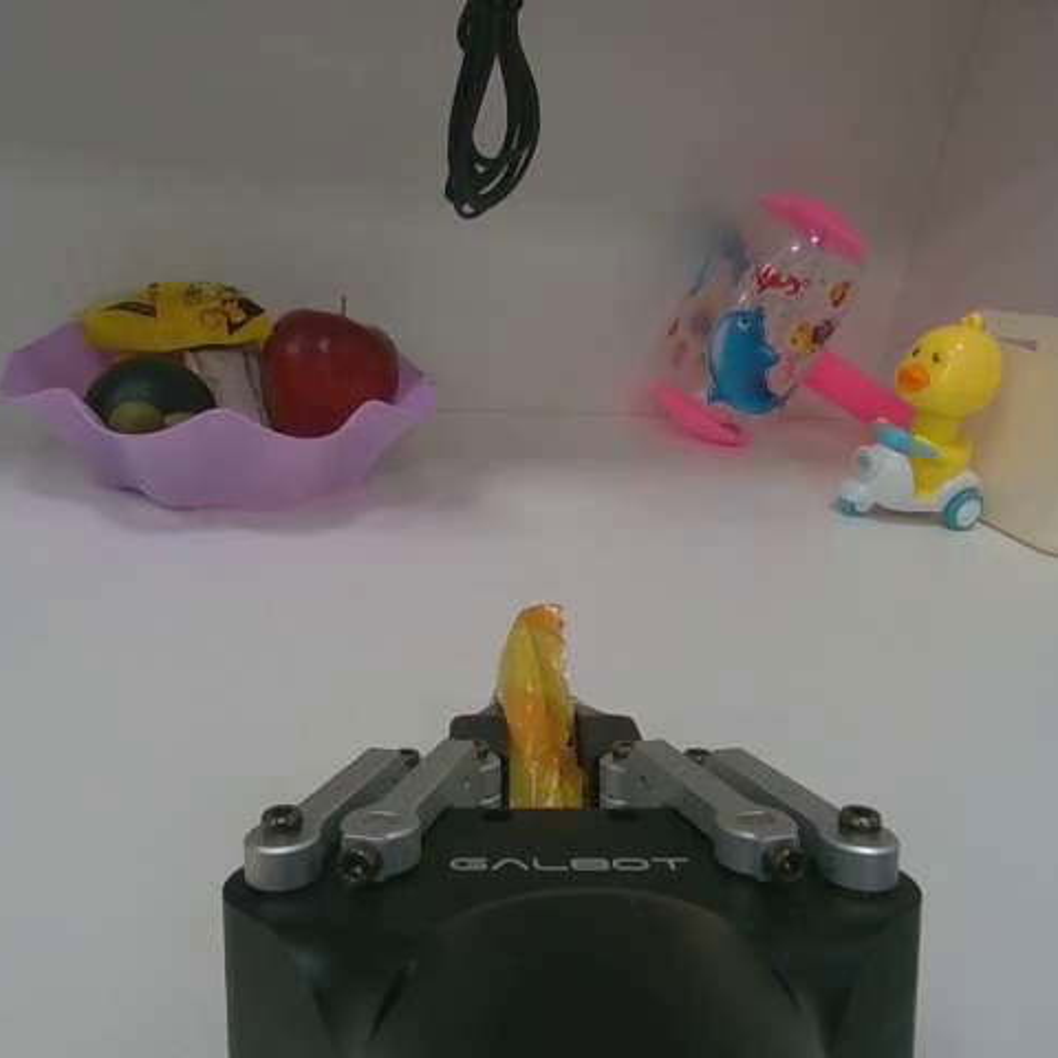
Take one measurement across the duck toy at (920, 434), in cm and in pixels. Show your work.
Physical size ≈ 10.7 cm
Edges: (909, 512), (935, 329)
Size in pixels = √((935 − 909)² + (512 − 329)²) = 185 px
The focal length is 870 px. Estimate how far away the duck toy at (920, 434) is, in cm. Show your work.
Depth = focal length × physical size / size in pixels = 870 × 10.7 / 185 = 50.3 cm
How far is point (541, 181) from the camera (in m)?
0.582
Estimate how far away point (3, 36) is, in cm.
46.1
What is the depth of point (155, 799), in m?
0.243
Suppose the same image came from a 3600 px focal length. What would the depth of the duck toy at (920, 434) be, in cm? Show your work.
Depth = focal length × physical size / size in pixels = 3600 × 10.7 / 185 = 208.2 cm
